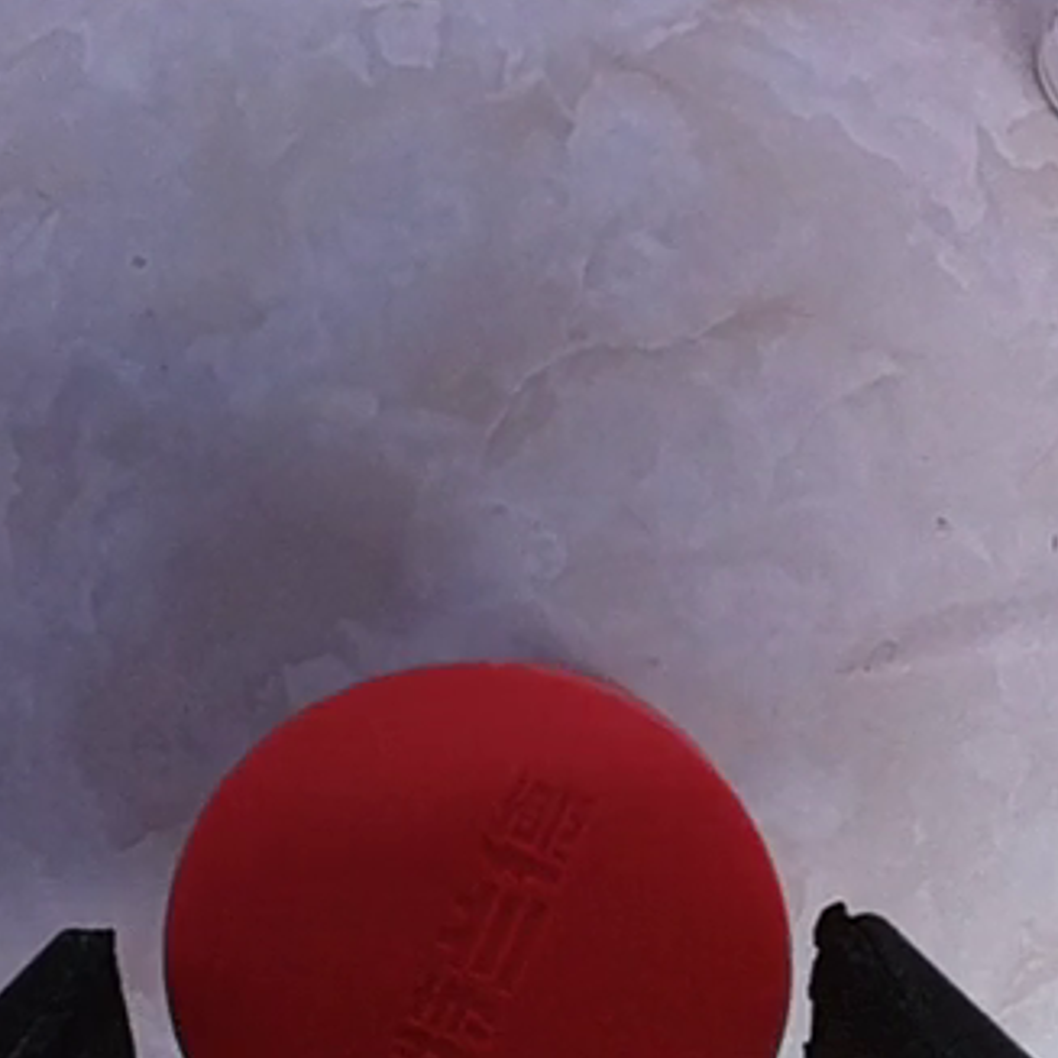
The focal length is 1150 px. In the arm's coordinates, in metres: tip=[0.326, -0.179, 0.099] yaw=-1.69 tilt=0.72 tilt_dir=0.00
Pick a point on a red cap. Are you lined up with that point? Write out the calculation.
Red cap: at (477, 933)
Going straight down, the gripper lands at: (471, 984)
Offset right in the picture ≈ 0.002 m
Offset up in the picture ≈ 0.008 m
Picture right, in the arm's axes = (cos(yaw), sin(yaw)) = (cos(-1.69), sin(-1.69)) = (-0.119, -0.993)
Picture up, in the arm's axes = (-sin(yaw), cos(yaw)) = (0.993, -0.119)
Move = offset right · picture right + offset up · picture up = 0.002 · (-0.119, -0.993) + 0.008 · (0.993, -0.119) = (0.008, -0.003) m
Goal = tip + move = (0.326, -0.179) + (0.008, -0.003) = (0.334, -0.182) m
Length of the move = √(0.008² + (-0.003)²) = 0.009 m
Lined up (within 0.02 m)? 0.009 < 0.02, so yes
